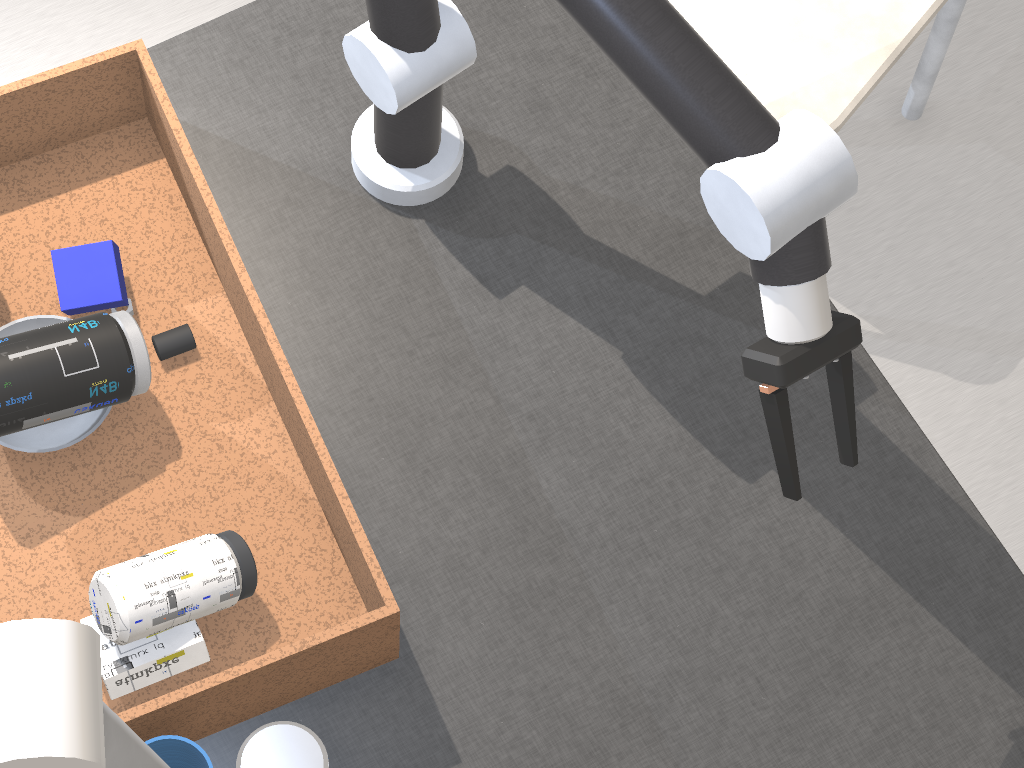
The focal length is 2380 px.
Let me check the distance from the cylinder at (173, 342) to the block at (89, 277).
Answer: 0.10 meters
Estimate the distance that separates the jar at (172, 586) and point (140, 258).
Answer: 0.37 meters
Compute the norm of the vector from point (354, 367) to point (990, 423).
Answer: 1.08 meters
How far away does the block at (89, 277) sit from the point where this was shot?
Answer: 2.12 meters
